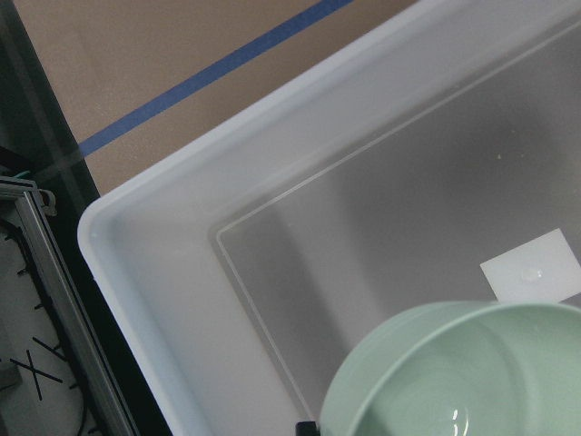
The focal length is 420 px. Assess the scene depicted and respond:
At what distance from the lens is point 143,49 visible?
0.270 metres

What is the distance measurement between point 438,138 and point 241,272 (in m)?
0.138

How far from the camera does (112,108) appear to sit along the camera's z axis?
0.272 metres

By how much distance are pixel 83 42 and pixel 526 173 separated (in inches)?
11.17

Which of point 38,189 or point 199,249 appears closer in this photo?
point 199,249

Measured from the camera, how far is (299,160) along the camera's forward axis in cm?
24.9

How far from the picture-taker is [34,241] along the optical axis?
1.092 meters

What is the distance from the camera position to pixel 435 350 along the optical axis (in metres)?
0.196

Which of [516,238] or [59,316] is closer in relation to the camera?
[516,238]

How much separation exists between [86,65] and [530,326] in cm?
29.4

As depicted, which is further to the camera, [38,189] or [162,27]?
[38,189]

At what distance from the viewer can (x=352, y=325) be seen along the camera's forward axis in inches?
9.57

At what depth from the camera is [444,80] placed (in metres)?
0.237

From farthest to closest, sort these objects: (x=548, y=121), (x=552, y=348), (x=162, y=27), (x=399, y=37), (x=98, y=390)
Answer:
(x=98, y=390) → (x=162, y=27) → (x=548, y=121) → (x=552, y=348) → (x=399, y=37)

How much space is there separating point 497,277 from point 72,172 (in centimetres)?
123.7

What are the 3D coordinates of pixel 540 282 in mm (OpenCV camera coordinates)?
(134, 34, 226)

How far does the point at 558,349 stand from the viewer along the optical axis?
0.177 metres

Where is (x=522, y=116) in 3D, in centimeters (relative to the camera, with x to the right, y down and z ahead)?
(12.6, -5.7, 23.0)

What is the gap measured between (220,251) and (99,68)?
144 mm

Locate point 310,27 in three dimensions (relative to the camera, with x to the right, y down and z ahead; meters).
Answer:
(0.011, -0.115, 0.252)

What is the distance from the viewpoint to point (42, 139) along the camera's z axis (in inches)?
48.40

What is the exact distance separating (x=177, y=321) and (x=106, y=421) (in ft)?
3.433

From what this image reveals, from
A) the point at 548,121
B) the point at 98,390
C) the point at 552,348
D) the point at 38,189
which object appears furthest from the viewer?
the point at 38,189
